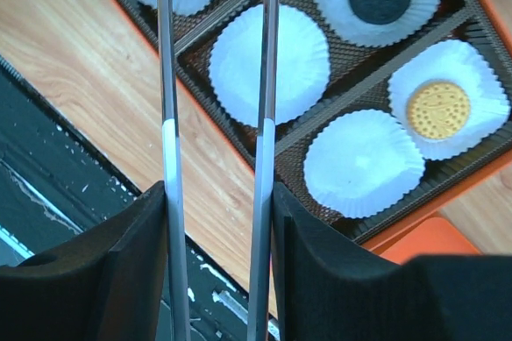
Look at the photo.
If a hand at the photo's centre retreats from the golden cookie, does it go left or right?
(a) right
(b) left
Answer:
b
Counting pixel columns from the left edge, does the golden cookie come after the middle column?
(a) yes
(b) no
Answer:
a
